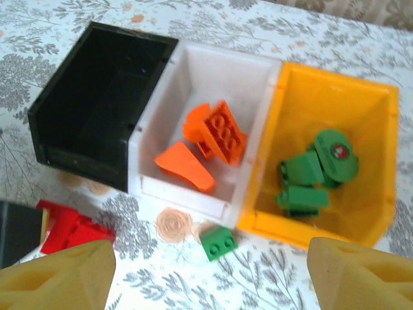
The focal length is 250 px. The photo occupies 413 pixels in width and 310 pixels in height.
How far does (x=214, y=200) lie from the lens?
0.822 feet

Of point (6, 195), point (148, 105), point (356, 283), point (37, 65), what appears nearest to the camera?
point (356, 283)

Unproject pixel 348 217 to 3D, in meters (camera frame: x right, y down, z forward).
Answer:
(0.147, 0.066, 0.263)

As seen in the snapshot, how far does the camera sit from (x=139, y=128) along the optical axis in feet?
0.817

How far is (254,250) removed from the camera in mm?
273

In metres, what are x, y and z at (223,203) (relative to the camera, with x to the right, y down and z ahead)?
(0.015, 0.048, 0.249)

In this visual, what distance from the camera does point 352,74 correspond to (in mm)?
357

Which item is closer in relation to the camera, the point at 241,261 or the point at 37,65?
the point at 241,261

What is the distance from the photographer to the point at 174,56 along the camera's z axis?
0.928ft

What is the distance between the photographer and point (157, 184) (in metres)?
0.261

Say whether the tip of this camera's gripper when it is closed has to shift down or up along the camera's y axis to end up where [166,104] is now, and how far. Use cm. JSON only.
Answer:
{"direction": "up", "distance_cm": 9.1}

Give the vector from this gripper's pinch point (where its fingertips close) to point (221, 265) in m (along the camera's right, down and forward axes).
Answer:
(0.013, 0.082, 0.175)

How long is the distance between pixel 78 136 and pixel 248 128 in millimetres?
225

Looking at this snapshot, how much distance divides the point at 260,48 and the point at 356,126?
183 millimetres

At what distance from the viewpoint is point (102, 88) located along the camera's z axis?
0.354 metres

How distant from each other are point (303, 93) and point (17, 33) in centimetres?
47.6

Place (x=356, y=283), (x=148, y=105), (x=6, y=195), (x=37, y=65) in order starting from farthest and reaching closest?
1. (x=37, y=65)
2. (x=6, y=195)
3. (x=148, y=105)
4. (x=356, y=283)

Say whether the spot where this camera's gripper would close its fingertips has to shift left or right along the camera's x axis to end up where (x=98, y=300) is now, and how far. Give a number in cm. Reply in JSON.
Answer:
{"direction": "left", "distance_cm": 3.7}

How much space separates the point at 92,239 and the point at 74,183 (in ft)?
0.301

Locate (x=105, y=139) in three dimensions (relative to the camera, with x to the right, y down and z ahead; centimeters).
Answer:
(-13.6, -2.0, 33.1)

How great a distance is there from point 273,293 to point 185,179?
0.149 m

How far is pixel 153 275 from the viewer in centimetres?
26.8

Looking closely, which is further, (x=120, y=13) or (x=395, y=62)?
(x=120, y=13)

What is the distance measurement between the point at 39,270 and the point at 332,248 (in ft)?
0.287

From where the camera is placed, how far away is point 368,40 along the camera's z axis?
38.0 cm

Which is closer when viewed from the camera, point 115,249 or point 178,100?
point 115,249

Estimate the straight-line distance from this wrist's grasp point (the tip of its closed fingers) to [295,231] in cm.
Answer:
17.3
